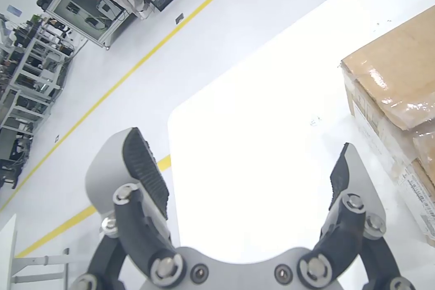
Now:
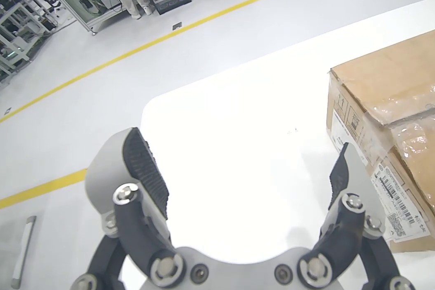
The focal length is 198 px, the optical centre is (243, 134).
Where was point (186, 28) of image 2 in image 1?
[188, 19]
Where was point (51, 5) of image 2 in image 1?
[62, 31]
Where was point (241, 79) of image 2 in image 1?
[251, 74]
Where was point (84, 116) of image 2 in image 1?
[121, 129]
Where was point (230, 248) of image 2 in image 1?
[271, 251]
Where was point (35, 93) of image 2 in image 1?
[74, 117]
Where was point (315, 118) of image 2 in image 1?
[336, 105]
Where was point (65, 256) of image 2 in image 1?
hidden
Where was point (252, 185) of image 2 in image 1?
[281, 187]
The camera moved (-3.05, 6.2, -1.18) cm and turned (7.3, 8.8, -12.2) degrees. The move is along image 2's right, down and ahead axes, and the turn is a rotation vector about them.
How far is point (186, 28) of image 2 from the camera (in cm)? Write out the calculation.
In image 1: (188, 19)
Lens distortion: small
With the camera's turn undone = (188, 19) rotated by (-7.3, -8.8, 12.2) degrees = (182, 35)
Parallax in y = 35 − 28 = 7 px, too small to triangulate
Depth by eye ≈ 202.8 cm
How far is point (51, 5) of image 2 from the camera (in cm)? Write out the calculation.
In image 1: (62, 31)
Lens distortion: too large to triangulate
Depth by eye ≈ 378.3 cm
